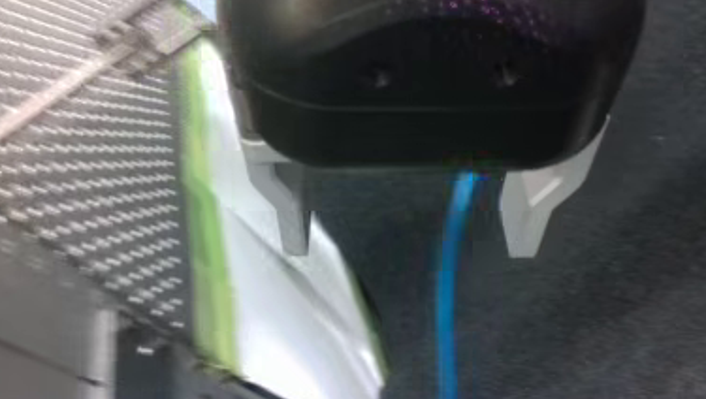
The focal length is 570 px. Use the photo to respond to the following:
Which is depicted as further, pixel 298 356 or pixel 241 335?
pixel 298 356

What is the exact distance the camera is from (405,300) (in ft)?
3.04

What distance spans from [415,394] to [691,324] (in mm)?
319

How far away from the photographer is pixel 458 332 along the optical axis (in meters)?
0.76

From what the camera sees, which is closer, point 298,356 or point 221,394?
point 221,394

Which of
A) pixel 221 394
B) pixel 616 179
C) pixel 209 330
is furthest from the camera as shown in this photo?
pixel 616 179

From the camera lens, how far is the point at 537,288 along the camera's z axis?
0.72 metres

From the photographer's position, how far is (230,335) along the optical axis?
1.496 ft

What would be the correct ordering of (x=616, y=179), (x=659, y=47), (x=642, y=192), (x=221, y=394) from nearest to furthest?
(x=221, y=394) < (x=642, y=192) < (x=616, y=179) < (x=659, y=47)

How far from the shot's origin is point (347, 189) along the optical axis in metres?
0.97

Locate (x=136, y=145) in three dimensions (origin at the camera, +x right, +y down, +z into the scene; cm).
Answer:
(-18.0, -4.5, 48.4)

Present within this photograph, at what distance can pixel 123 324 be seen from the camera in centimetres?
33.5

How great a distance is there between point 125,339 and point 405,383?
1.550ft

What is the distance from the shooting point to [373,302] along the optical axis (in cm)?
95.3

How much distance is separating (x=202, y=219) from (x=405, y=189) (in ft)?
1.58

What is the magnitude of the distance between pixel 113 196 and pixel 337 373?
1.136 feet

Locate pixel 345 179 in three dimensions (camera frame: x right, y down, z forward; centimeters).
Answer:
(-1.3, -3.4, 97.1)

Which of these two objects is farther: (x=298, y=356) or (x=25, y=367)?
(x=298, y=356)

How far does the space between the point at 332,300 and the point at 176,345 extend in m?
0.41

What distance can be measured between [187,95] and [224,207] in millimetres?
164

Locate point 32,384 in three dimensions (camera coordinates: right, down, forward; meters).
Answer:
(-0.146, 0.085, 0.263)

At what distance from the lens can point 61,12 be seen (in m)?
0.49

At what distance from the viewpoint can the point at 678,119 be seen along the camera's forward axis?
78.1 centimetres
